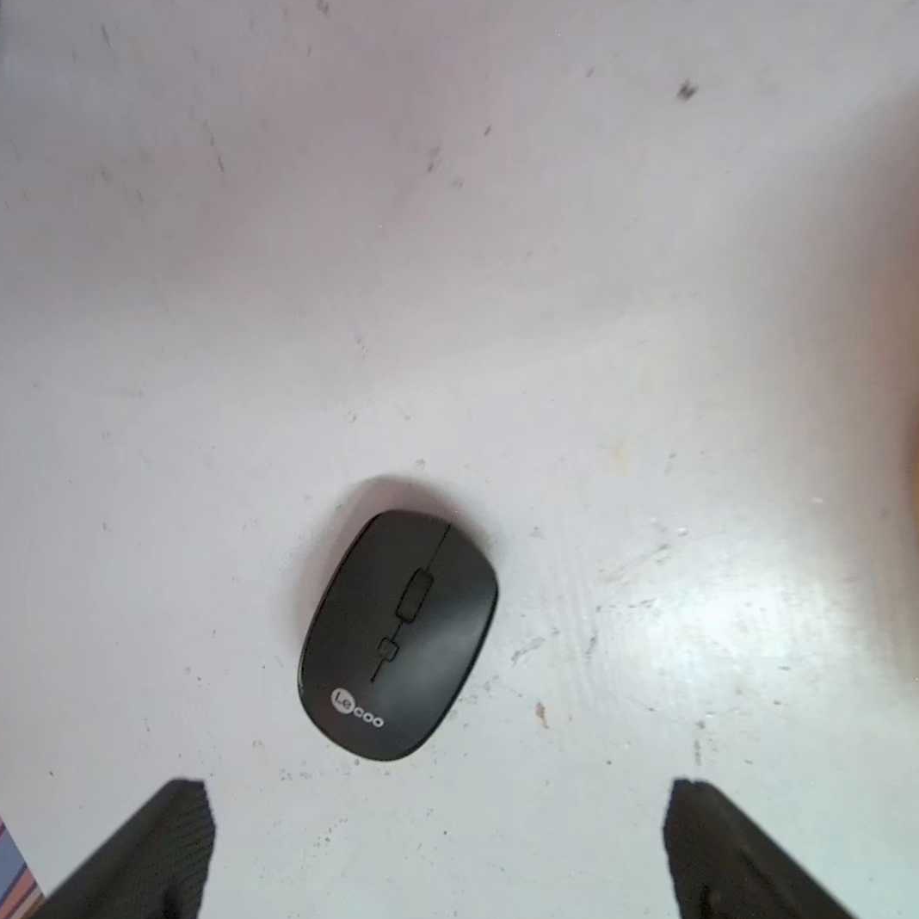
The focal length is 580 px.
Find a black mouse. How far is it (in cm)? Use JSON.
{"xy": [398, 628], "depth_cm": 19.5}
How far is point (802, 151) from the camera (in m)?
0.15
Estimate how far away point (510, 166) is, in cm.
17.0
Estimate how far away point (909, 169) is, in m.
0.15
